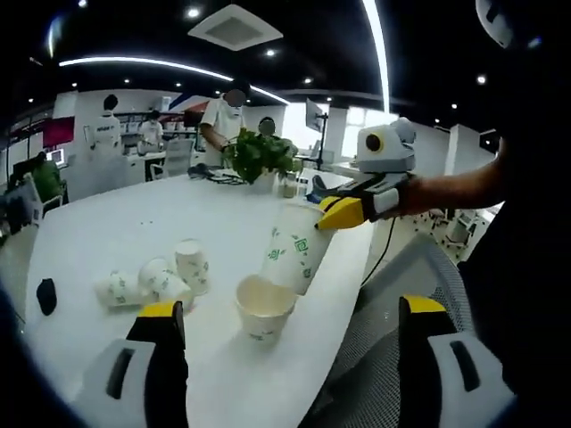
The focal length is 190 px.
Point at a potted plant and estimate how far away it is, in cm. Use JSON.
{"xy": [259, 156], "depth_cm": 80.4}
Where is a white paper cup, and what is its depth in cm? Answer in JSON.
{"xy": [298, 247], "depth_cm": 17.7}
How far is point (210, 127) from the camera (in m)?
1.261
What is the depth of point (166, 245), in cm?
39.8
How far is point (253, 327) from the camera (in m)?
0.191
